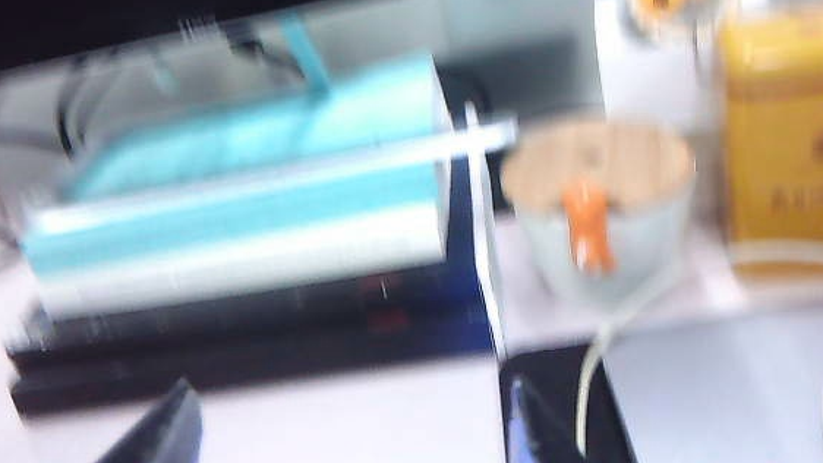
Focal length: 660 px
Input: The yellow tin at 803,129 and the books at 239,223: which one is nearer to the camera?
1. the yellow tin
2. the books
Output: 1.
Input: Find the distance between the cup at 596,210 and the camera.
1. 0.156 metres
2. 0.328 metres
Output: 2.
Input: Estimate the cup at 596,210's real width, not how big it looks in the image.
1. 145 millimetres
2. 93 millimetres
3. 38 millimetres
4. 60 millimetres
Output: 2.
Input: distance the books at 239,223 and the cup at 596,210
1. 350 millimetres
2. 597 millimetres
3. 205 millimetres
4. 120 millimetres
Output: 3.
